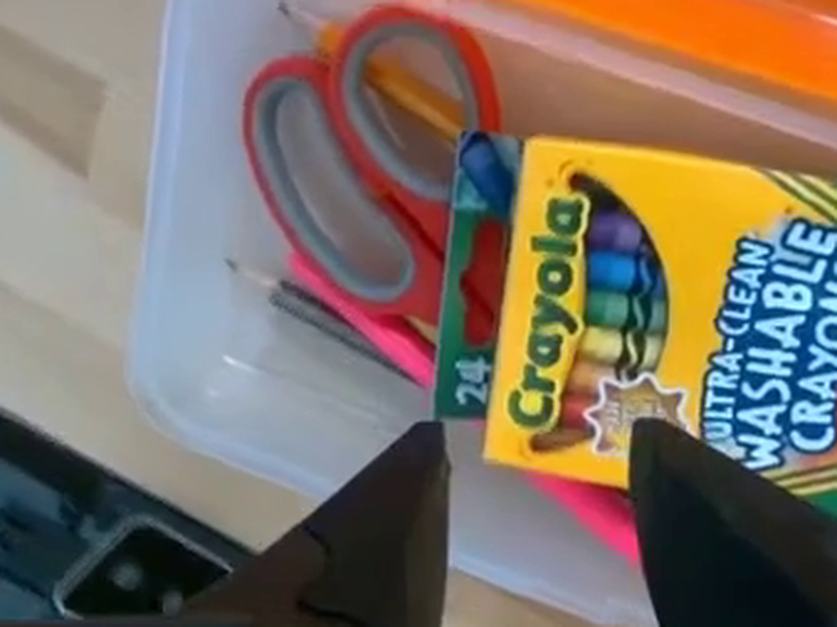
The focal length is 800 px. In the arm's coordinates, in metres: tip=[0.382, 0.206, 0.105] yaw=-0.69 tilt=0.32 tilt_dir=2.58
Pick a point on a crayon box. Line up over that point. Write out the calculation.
Crayon box: pixel (719, 344)
Where the gripper would land: (624, 287)
Offset right in the picture ≈ 0.020 m
Offset up in the picture ≈ -0.009 m
Picture right, in the arm's axes = (cos(yaw), sin(yaw)) = (cos(-0.69), sin(-0.69)) = (0.771, -0.637)
Picture up, in the arm's axes = (-sin(yaw), cos(yaw)) = (0.637, 0.771)
Move = offset right · picture right + offset up · picture up = 0.020 · (0.771, -0.637) + (-0.009) · (0.637, 0.771) = (0.010, -0.020) m
Target = tip + move = (0.382, 0.206) + (0.010, -0.020) = (0.392, 0.186) m
Length of the move = √(0.010² + (-0.020)²) = 0.022 m
Lined up already (within 0.02 m)? 0.022 ≥ 0.02, so no
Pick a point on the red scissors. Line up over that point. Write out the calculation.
Red scissors: pixel (361, 129)
Where the gripper would land: (624, 287)
Offset right in the picture ≈ -0.075 m
Offset up in the picture ≈ 0.024 m
Picture right, in the arm's axes = (cos(yaw), sin(yaw)) = (cos(-0.69), sin(-0.69)) = (0.771, -0.637)
Picture up, in the arm's axes = (-sin(yaw), cos(yaw)) = (0.637, 0.771)
Move = offset right · picture right + offset up · picture up = -0.075 · (0.771, -0.637) + 0.024 · (0.637, 0.771) = (-0.043, 0.066) m
Target = tip + move = (0.382, 0.206) + (-0.043, 0.066) = (0.339, 0.272) m
Length of the move = √((-0.043)² + 0.066²) = 0.079 m
Lined up already (within 0.02 m)? 0.079 ≥ 0.02, so no
